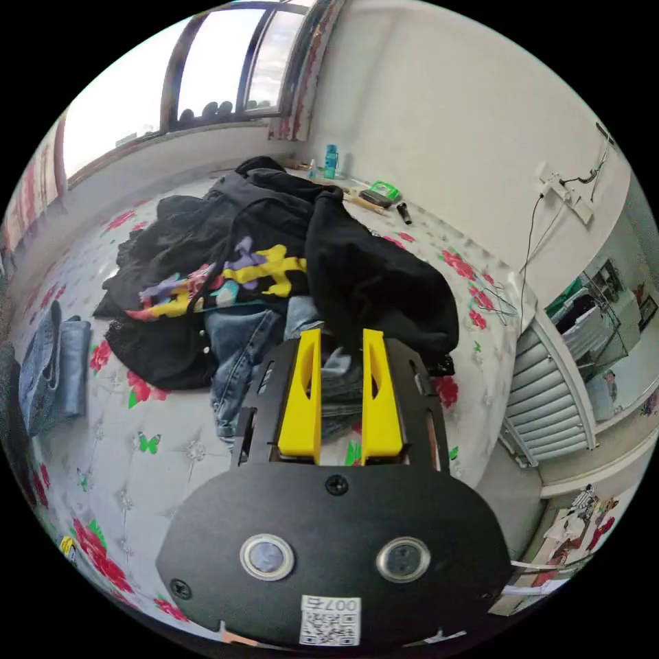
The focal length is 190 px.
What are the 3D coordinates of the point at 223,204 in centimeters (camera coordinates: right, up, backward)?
(-32.1, 39.1, -43.8)

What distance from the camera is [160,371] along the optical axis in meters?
0.321

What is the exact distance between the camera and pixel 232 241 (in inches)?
14.02

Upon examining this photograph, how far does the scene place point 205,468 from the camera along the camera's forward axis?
0.879 ft

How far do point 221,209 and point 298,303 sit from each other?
1.379ft

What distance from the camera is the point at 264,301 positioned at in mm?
344

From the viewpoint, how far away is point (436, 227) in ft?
3.191

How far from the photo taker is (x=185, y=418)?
0.306 m

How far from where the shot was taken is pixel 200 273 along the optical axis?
0.351 m

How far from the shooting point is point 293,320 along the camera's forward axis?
0.307 m

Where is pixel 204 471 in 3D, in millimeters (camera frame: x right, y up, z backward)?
(-242, -259, -264)

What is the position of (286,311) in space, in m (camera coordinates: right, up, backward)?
(-0.085, 0.045, -0.354)

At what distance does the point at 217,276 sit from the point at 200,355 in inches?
6.62

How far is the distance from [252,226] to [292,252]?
0.402 feet

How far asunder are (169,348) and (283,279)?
0.982 ft

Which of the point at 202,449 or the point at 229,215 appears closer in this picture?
the point at 202,449

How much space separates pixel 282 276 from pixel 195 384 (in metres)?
0.286

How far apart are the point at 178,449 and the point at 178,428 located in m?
0.043

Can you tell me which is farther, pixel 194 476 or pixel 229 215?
pixel 229 215

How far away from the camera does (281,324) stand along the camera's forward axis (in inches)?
14.01
